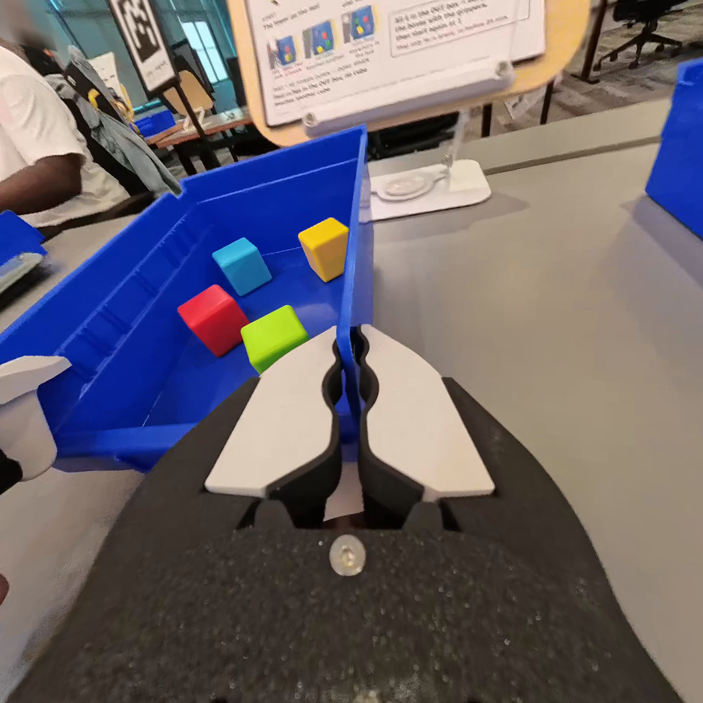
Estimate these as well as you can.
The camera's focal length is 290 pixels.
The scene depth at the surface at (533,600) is 4cm.
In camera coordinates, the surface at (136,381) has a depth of 23cm.
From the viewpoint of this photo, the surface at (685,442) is 16cm away.
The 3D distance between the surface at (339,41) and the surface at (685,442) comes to 44cm.
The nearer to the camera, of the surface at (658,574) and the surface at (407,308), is the surface at (658,574).
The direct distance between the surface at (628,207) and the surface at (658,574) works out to 35cm.
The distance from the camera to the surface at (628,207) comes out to 31cm.
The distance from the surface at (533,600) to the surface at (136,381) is 28cm.
